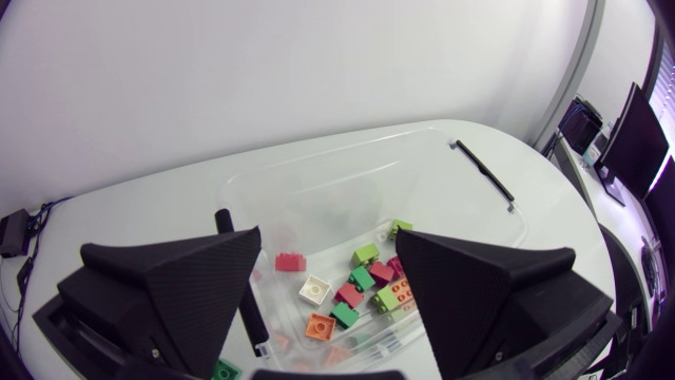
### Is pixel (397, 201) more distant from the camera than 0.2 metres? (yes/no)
Yes

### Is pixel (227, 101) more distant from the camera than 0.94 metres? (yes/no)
No

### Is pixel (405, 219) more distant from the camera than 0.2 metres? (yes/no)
Yes

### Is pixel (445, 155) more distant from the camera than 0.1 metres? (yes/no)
Yes

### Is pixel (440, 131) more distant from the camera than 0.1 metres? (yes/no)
Yes

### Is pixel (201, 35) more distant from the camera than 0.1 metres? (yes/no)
Yes

